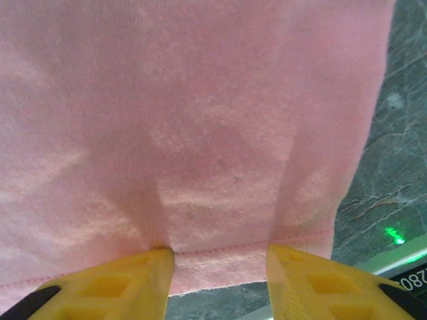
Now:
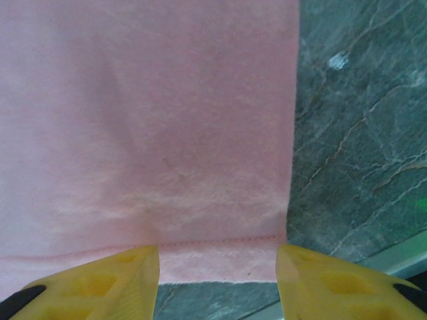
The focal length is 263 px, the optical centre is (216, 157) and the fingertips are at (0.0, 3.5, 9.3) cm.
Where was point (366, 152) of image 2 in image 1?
[349, 189]
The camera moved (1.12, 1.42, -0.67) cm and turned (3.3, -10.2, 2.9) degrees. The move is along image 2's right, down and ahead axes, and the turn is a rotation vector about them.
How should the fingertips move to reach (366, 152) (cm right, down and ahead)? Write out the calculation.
Match in image 1: (349, 189)
Lens distortion: small
Corrected for the turn = (349, 189) rotated by (-3.3, 10.2, -2.9) degrees = (418, 200)
Shift in x = 418 − 366 = 52 px
Pixels from centre = 418 − 216 = 202 px
Depth = (focal length × move right − pixels from centre × move ahead) ÷ shift = (263 × 1.12 − 202 × (-0.67)) ÷ 52 = (294.56 − (-135.34)) ÷ 52 = 429.9 ÷ 52 = 8.3 cm
Right of the camera = (x − centre x) × depth ÷ focal length = (366 − 216) × 8.3 ÷ 263 = 4.7 cm
Down from the camera = (y − centre y) × depth ÷ focal length = (152 − 157) × 8.3 ÷ 263 = -0.2 cm
Offset = (right, down, depth) − fingertips = (4.7, -0.2, 8.3) − (0.0, 3.5, 9.3) = (4.7, -3.7, -1.0) cm
If I closed now, would that point be between the fingertips? no
